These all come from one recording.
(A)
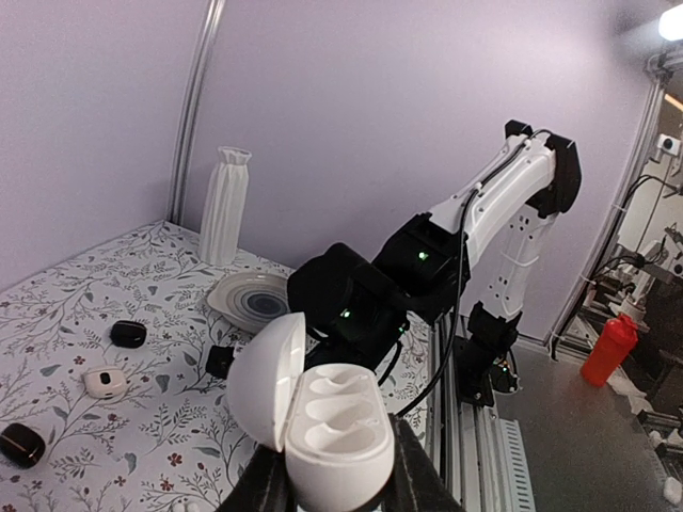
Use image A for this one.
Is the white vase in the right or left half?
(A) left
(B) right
A
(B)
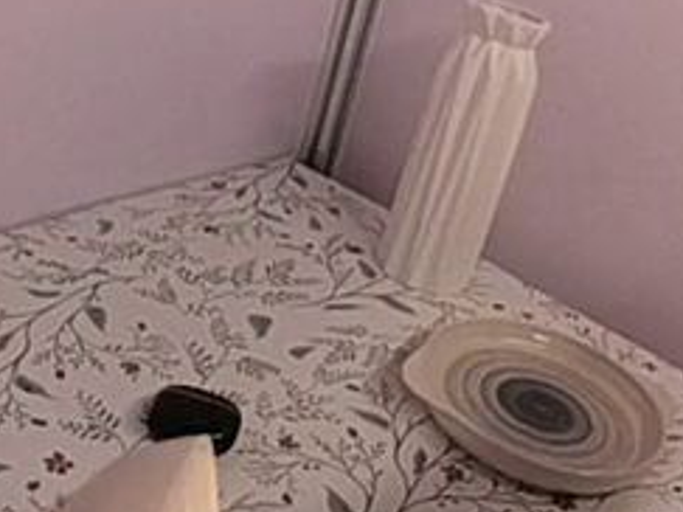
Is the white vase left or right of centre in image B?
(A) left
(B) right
B
